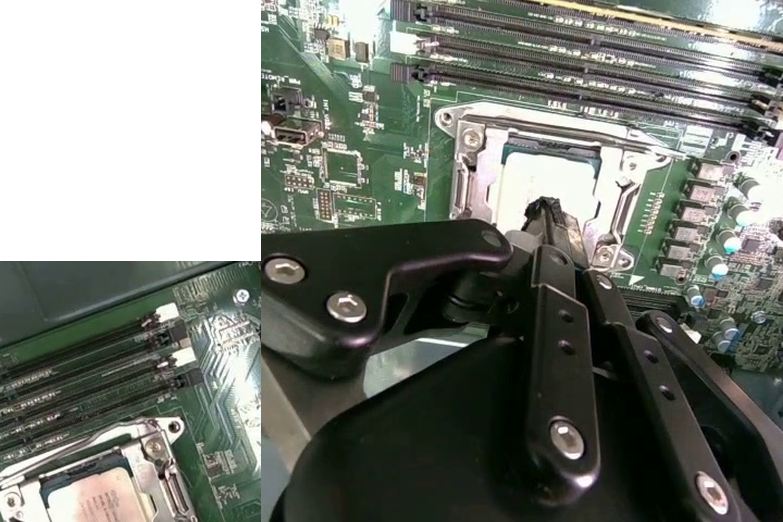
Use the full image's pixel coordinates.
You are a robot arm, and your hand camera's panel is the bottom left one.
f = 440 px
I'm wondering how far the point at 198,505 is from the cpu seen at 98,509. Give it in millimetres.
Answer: 48 mm
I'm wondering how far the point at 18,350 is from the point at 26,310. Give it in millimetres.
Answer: 46 mm
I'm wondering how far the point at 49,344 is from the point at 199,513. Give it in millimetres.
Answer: 107 mm
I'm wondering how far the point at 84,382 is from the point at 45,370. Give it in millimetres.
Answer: 19 mm
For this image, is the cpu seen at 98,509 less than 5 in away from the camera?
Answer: no
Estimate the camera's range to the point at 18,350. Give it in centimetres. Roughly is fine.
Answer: That's 21 cm.
